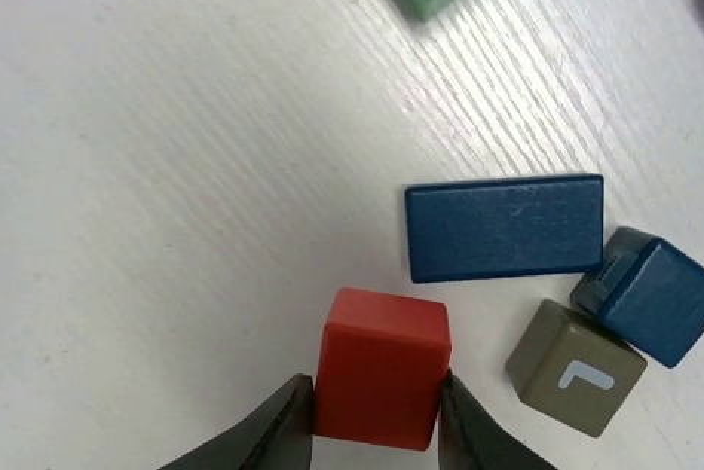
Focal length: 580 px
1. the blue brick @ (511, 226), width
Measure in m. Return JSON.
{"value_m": 0.029}
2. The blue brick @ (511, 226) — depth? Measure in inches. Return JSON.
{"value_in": 6.9}
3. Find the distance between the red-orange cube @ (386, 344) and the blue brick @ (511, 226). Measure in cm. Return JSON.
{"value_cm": 6.5}
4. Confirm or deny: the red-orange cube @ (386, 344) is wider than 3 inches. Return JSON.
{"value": false}
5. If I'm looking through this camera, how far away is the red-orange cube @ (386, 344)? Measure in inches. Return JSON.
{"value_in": 5.3}
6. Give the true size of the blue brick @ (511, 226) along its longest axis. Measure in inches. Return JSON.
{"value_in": 2.3}
